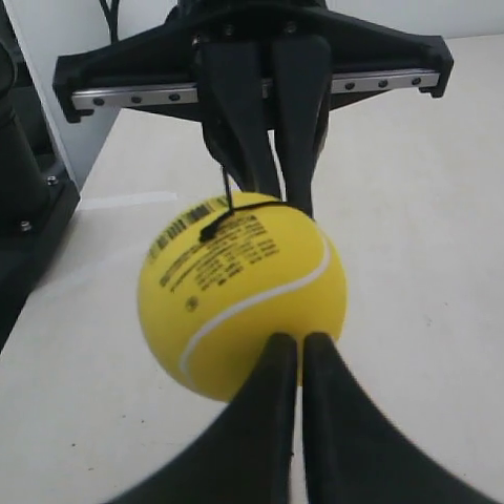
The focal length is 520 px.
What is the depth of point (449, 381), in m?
0.341
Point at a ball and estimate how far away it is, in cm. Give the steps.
Location: (265, 277)
Opposite edges: (146, 339), (326, 238)
Apparent size = √((326 − 146)² + (339 − 238)²) = 206 px
Physical size ≈ 4.9 cm
Distance = focal length × physical size / apparent size = 520 × 4.9 / 206 = 12.4 cm
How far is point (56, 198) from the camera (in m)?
0.475
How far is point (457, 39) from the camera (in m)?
0.851
